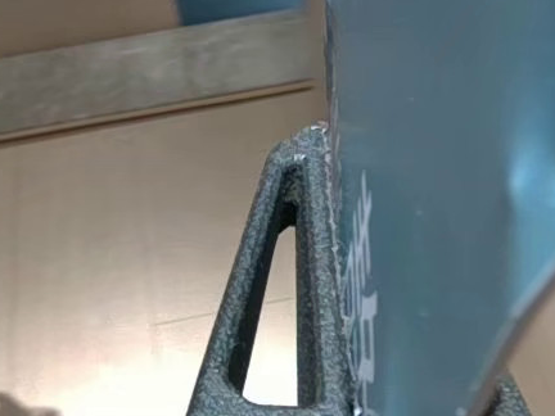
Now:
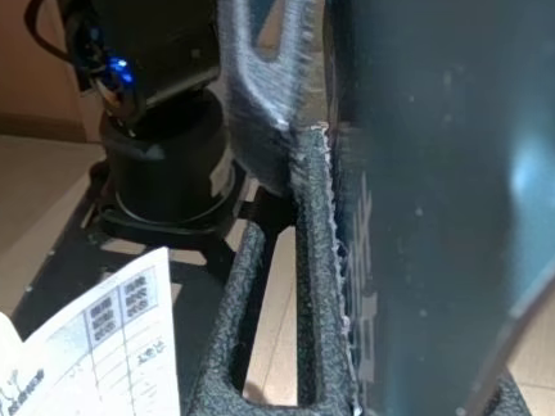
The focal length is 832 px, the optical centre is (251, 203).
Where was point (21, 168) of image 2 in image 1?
out of view
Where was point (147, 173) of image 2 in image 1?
out of view
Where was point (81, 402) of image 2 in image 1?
out of view
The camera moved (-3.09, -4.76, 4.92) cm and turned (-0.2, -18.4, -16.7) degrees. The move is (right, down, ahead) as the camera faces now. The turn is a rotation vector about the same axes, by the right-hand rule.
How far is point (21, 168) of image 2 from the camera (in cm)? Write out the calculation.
In image 1: out of view, so can't triangulate
Depth by eye: about 148.9 cm
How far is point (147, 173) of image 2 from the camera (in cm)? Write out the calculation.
In image 1: out of view, so can't triangulate
Depth by eye: about 53.7 cm
